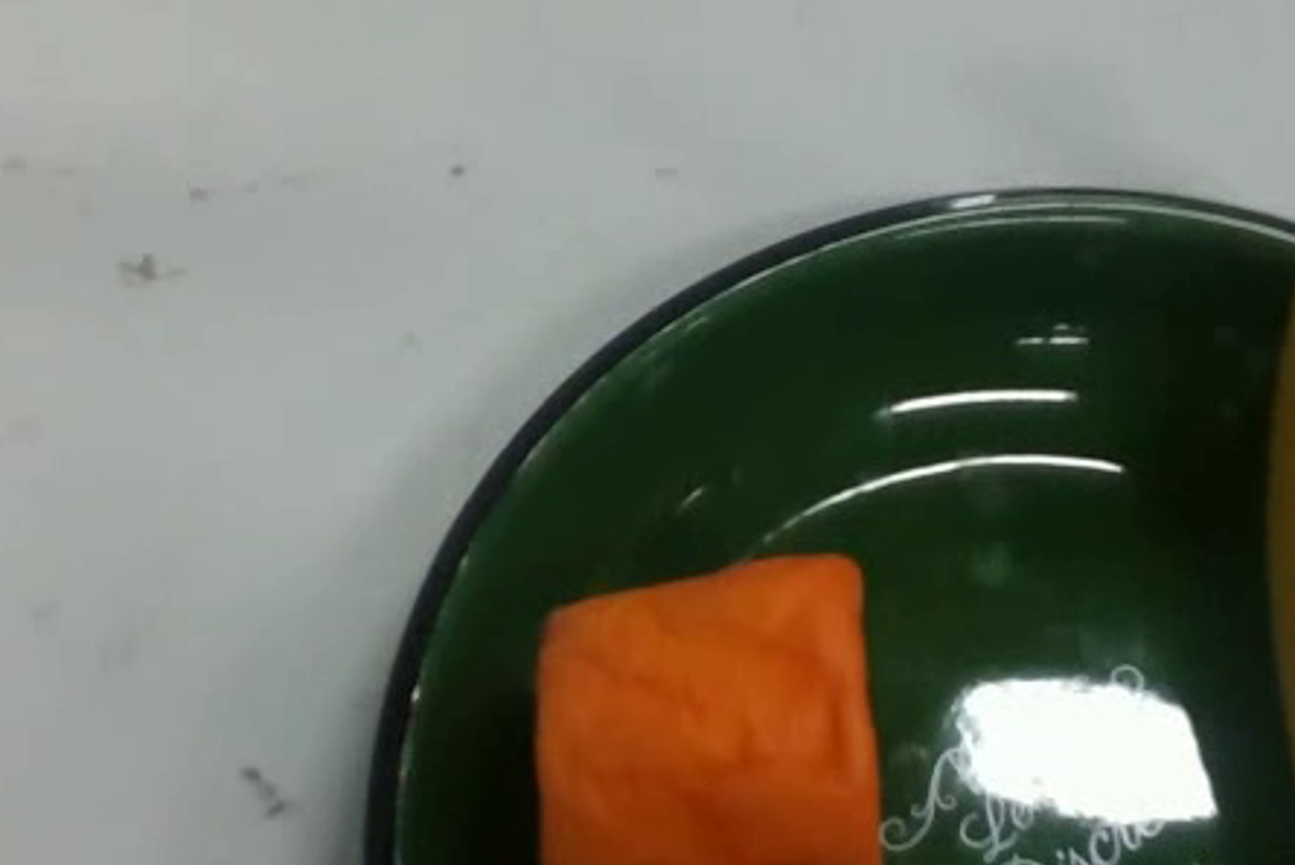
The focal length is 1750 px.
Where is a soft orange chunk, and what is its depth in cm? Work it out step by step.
Pixel: (711, 761)
Endpoints: (538, 779), (878, 759)
Apparent size = √((878 − 538)² + (779 − 759)²) = 341 px
True size ≈ 4.7 cm
Distance from the camera = focal length × true size ÷ apparent size = 1750 × 4.7 ÷ 341 = 24.1 cm
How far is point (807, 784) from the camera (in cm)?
23.7
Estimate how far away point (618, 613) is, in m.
0.253
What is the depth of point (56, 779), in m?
0.298
